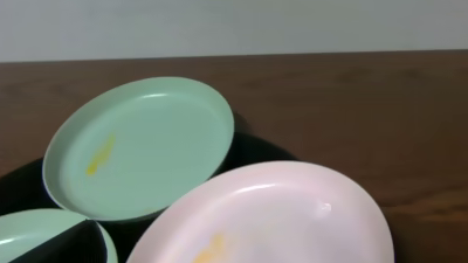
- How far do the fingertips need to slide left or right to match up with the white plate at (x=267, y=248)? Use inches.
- Left by 0.4in
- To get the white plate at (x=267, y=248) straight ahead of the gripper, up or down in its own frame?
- Down
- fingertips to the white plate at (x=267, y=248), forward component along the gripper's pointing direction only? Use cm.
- ~13.5cm
